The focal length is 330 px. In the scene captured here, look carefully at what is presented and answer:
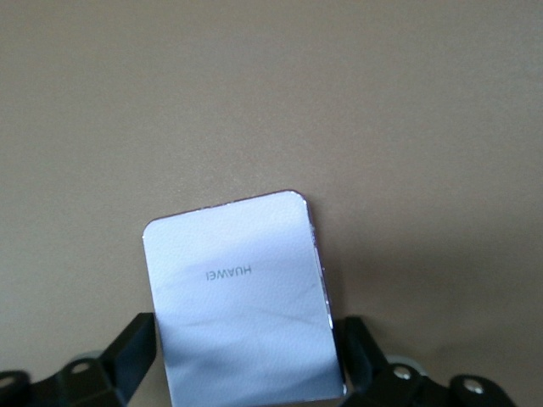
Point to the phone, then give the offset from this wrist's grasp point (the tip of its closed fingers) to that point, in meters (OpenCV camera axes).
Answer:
(243, 309), offset (-0.002, -0.016, -0.028)

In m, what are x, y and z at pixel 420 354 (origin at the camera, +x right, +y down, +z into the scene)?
(0.064, 0.065, 0.141)

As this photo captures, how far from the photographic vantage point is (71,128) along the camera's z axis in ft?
0.570

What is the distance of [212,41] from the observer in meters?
0.167

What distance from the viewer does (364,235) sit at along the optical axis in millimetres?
149

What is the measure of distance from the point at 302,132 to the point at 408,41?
65 millimetres

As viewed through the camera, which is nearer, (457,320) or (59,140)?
(457,320)

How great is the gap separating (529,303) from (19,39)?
0.946 feet

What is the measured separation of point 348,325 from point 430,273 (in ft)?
0.142

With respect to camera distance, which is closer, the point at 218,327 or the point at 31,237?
the point at 218,327

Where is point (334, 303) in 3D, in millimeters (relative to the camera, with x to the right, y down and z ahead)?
(27, 45, 147)

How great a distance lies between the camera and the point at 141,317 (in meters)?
0.142

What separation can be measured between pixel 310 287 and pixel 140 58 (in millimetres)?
145

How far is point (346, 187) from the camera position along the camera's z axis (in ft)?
0.496

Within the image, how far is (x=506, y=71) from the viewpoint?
0.480ft

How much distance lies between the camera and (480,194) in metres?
0.144

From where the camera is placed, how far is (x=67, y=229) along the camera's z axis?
17.0cm
